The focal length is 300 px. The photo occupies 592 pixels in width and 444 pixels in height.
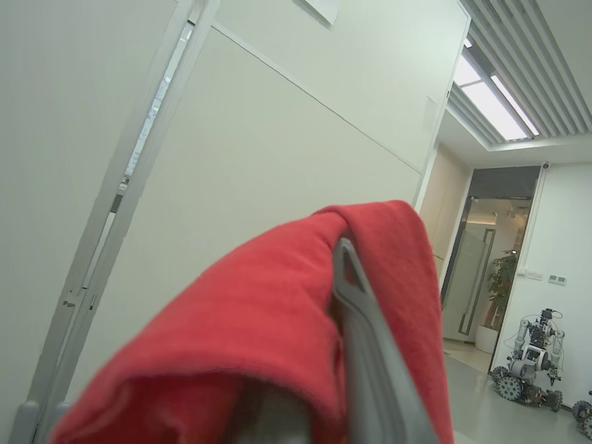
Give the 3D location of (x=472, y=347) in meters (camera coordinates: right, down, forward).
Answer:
(2.597, 1.852, 4.213)

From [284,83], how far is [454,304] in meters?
4.24

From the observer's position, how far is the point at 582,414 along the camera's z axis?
2.28 m

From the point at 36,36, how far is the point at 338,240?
2.812 ft

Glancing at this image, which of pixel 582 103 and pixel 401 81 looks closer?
pixel 401 81

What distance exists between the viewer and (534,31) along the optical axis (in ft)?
6.96

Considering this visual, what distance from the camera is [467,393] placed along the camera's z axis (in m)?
2.50

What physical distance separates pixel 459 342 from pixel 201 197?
4.69m

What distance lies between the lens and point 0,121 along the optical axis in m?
0.62

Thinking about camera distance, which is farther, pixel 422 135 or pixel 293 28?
pixel 422 135

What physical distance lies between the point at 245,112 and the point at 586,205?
3.86m

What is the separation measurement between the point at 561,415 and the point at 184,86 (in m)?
3.91

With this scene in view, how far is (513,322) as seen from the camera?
10.458ft

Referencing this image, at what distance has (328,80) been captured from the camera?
1005 mm

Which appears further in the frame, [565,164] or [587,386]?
[565,164]

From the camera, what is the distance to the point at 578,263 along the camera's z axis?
2.85 m

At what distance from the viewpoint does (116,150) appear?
0.73 m

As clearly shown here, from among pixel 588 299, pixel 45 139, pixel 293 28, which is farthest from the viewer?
pixel 588 299

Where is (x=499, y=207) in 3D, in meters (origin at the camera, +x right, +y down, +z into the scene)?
(2.749, -0.194, 3.845)

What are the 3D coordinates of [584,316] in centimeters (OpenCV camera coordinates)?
(284.1, 93.1, 268.0)

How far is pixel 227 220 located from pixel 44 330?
483mm

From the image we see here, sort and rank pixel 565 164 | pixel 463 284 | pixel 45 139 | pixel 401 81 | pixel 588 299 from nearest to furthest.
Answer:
1. pixel 45 139
2. pixel 401 81
3. pixel 588 299
4. pixel 565 164
5. pixel 463 284

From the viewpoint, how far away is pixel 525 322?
2.94 meters
